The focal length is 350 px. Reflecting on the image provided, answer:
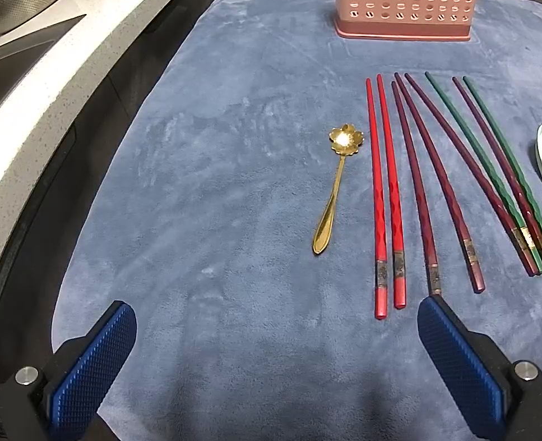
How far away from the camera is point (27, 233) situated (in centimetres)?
27.0

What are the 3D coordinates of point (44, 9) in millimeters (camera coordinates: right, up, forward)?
(-511, 459, 538)

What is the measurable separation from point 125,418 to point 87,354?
16.2 cm

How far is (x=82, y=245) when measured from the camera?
273 mm

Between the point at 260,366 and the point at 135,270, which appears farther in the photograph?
the point at 135,270

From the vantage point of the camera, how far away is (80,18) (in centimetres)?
41.7

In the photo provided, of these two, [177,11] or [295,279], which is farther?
[177,11]

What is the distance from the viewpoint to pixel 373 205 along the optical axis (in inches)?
9.97

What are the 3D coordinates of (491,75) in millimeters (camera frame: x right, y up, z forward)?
(258, 165, 317)

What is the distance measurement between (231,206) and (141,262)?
0.084 meters

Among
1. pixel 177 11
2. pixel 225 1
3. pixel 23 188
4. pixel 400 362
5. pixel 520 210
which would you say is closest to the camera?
pixel 400 362

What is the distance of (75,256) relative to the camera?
26.9cm

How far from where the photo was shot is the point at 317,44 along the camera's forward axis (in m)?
0.377

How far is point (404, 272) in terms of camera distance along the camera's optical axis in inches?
8.72

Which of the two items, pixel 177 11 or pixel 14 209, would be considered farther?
pixel 177 11

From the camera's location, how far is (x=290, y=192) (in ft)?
0.883

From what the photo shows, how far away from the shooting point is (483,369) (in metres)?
0.068

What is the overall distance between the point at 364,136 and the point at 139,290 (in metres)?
0.225

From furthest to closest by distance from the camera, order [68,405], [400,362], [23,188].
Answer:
[23,188], [400,362], [68,405]

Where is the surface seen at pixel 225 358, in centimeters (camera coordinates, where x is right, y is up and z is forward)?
(-2.9, -9.0, 21.1)

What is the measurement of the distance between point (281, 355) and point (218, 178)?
15.3 centimetres

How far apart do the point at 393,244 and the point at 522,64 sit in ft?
1.099

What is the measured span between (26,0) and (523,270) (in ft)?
3.011
